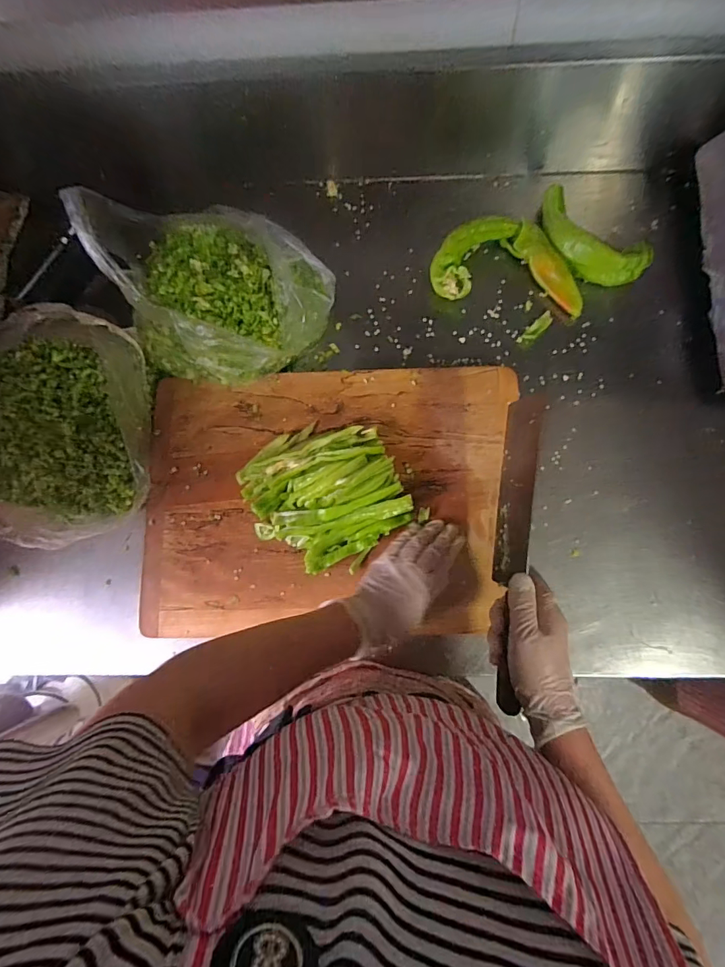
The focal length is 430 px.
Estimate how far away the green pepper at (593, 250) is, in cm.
61.1
